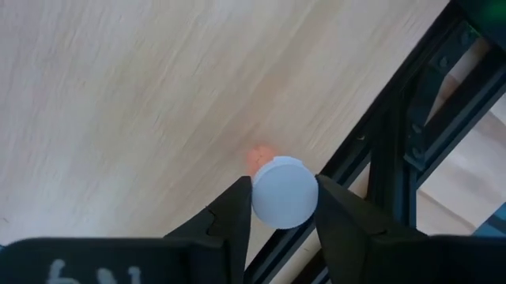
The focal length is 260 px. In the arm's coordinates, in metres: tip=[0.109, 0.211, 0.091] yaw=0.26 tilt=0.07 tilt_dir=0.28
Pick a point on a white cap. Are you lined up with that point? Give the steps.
White cap: pixel (285, 184)
Spot straight below the gripper: (281, 187)
Offset right in the picture ≈ 0.001 m
Offset up in the picture ≈ 0.007 m
Picture right, in the arm's axes = (cos(yaw), sin(yaw)) = (cos(0.26), sin(0.26)) = (0.966, 0.257)
Picture up, in the arm's axes = (-sin(yaw), cos(yaw)) = (-0.257, 0.966)
Move = offset right · picture right + offset up · picture up = 0.001 · (0.966, 0.257) + 0.007 · (-0.257, 0.966) = (-0.001, 0.007) m
New position = tip + move = (0.109, 0.211) + (-0.001, 0.007) = (0.108, 0.218) m
Length of the move = √((-0.001)² + 0.007²) = 0.007 m
Lined up (within 0.02 m)? 0.007 < 0.02, so yes
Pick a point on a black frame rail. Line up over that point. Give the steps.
Black frame rail: pixel (405, 143)
Spot straight below the gripper: (281, 187)
Offset right in the picture ≈ 0.087 m
Offset up in the picture ≈ 0.001 m
Picture right, in the arm's axes = (cos(yaw), sin(yaw)) = (cos(0.26), sin(0.26)) = (0.966, 0.257)
Picture up, in the arm's axes = (-sin(yaw), cos(yaw)) = (-0.257, 0.966)
Move = offset right · picture right + offset up · picture up = 0.087 · (0.966, 0.257) + 0.001 · (-0.257, 0.966) = (0.084, 0.023) m
New position = tip + move = (0.109, 0.211) + (0.084, 0.023) = (0.193, 0.234) m
Length of the move = √(0.084² + 0.023²) = 0.087 m
Lined up already (within 0.02 m)? 0.087 ≥ 0.02, so no
